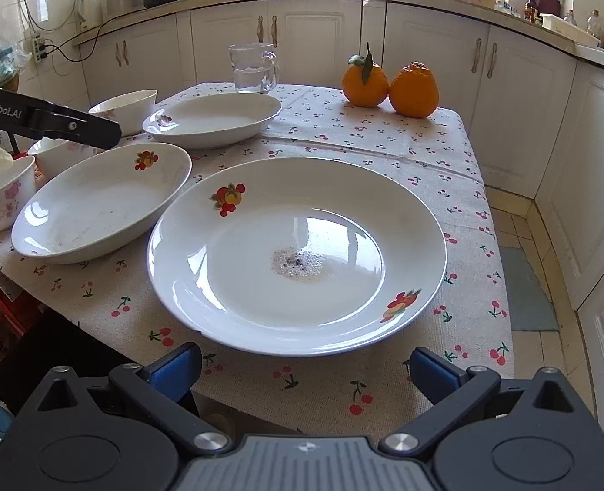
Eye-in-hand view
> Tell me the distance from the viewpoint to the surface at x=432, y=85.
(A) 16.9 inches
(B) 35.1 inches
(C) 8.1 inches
(A)
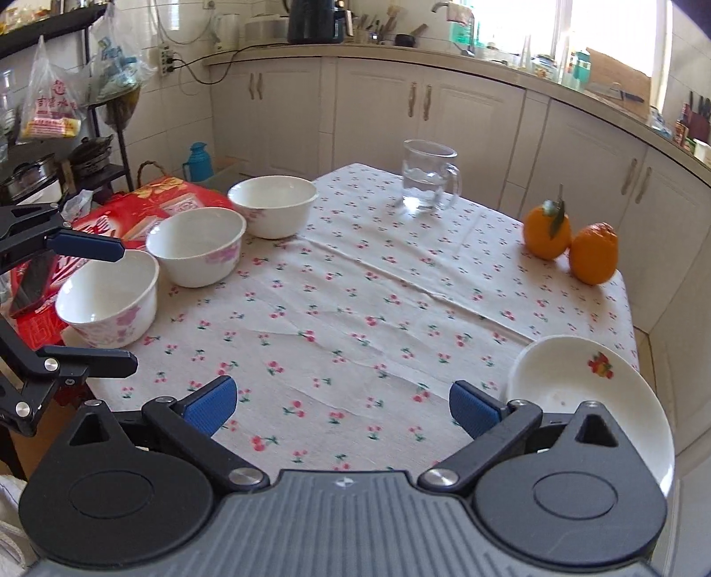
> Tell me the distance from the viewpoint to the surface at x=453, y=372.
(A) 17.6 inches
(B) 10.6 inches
(B)
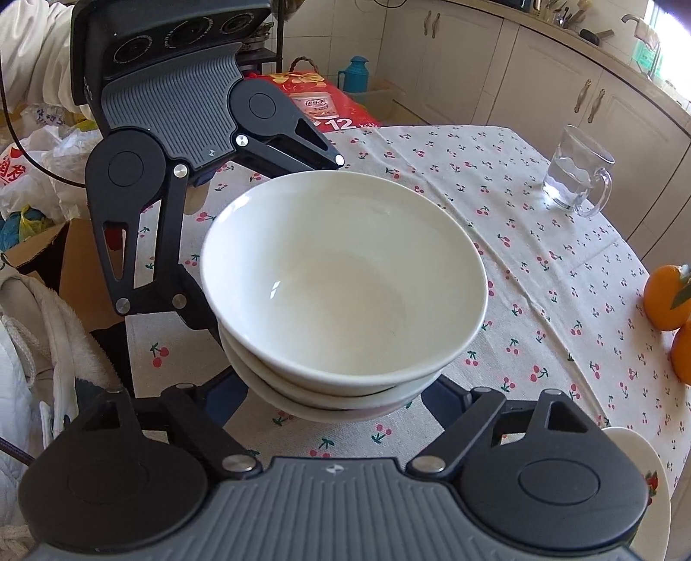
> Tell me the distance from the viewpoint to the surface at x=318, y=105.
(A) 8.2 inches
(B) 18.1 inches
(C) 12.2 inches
(B)
